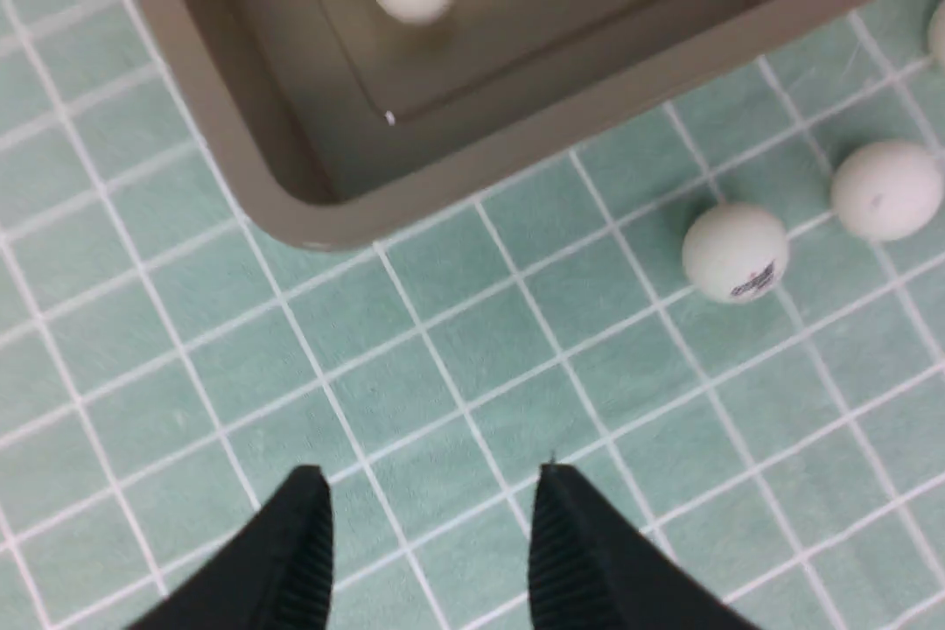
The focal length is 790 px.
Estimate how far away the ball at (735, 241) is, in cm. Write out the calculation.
Actual size ≈ 3.9 cm
Opposite edges: (735, 204), (735, 303)
Apparent size = 303 - 204 = 99 px
Depth = focal length · actual size / apparent size = 790 · 3.9 / 99 = 31.1 cm
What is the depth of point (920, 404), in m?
0.338
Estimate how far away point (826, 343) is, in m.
0.342
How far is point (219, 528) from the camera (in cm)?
33.2
